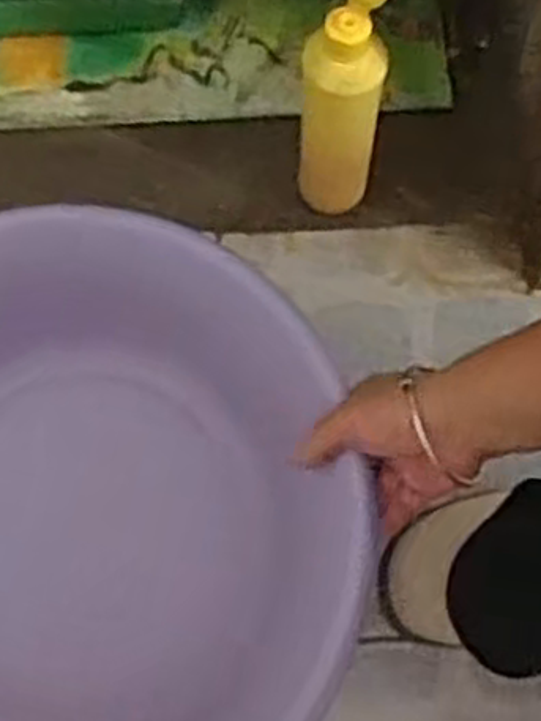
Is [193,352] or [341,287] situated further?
[341,287]

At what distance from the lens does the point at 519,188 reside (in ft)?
2.813

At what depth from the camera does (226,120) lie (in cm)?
86.2

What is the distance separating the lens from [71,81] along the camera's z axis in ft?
2.834

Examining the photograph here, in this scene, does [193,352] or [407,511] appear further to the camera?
[193,352]

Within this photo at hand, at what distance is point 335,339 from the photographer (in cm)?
82.7

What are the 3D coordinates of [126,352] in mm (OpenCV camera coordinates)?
(-94, -7, 743)

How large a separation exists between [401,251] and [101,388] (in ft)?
0.810

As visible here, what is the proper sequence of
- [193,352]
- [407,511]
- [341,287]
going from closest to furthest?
[407,511], [193,352], [341,287]

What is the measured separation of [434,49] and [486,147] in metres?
0.091

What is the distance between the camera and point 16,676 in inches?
29.82

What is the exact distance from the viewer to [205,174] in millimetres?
851

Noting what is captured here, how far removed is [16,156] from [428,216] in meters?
0.319

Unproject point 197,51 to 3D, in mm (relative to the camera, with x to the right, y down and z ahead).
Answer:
(-58, -247, 872)

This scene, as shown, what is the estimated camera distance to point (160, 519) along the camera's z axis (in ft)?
2.539

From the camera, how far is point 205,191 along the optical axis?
85.3 centimetres

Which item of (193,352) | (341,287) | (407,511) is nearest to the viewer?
(407,511)

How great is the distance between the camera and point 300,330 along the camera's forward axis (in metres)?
0.691

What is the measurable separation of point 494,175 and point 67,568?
0.427 metres

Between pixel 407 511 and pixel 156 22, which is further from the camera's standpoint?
pixel 156 22

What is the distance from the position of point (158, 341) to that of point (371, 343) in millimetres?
173

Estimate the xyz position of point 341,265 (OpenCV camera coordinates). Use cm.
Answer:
(5.3, -7.2, 83.8)

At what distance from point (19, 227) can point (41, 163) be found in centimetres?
17.6
